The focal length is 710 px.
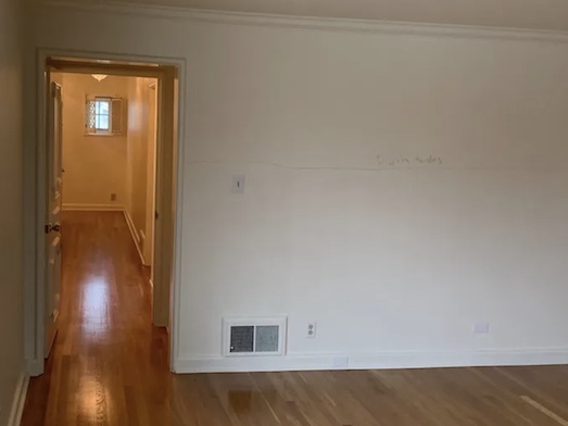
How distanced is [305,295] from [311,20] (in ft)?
5.55

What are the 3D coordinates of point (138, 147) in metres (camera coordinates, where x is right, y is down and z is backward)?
(-1.91, -0.86, -9.18)

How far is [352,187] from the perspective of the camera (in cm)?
449

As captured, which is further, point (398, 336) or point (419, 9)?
point (398, 336)

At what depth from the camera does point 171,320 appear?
4.35 m

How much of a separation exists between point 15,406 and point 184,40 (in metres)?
2.23

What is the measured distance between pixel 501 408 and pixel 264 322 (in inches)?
57.3

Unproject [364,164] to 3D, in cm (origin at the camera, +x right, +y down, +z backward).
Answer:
(50, -30, -449)

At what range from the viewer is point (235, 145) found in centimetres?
429

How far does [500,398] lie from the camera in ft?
14.0

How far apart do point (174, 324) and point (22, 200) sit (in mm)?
1173

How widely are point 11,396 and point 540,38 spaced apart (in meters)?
3.80

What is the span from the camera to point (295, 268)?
4478mm

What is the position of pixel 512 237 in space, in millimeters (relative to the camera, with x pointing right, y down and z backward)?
(1500, 161, -4805)

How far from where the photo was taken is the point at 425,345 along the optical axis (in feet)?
15.6

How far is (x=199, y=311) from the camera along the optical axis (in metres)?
4.36

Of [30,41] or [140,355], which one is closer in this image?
[30,41]

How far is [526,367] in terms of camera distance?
16.0 feet

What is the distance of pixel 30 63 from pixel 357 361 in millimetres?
2720

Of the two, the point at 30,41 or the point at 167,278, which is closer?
the point at 30,41

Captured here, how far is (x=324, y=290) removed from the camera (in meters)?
4.54
